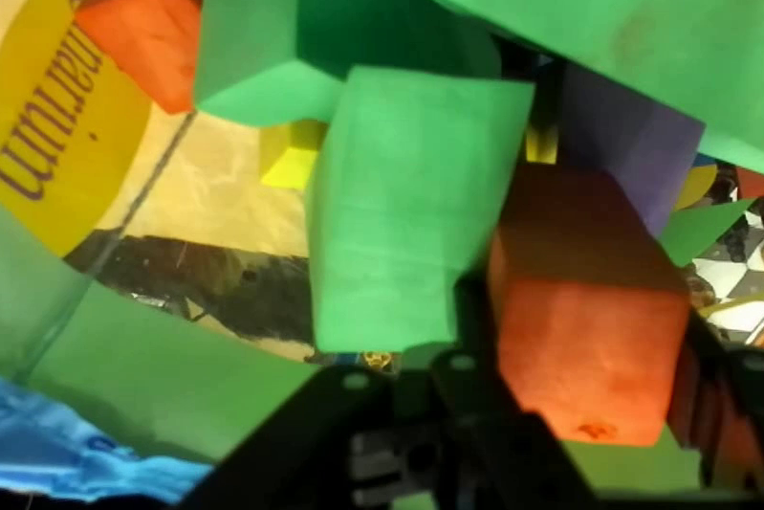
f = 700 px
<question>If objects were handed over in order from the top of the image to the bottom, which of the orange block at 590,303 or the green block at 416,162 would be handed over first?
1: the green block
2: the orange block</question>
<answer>1</answer>
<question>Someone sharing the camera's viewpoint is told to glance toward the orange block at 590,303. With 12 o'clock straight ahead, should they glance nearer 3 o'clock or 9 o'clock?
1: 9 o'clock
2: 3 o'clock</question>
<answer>2</answer>
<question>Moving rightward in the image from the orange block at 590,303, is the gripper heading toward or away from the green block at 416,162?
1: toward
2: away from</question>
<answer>2</answer>
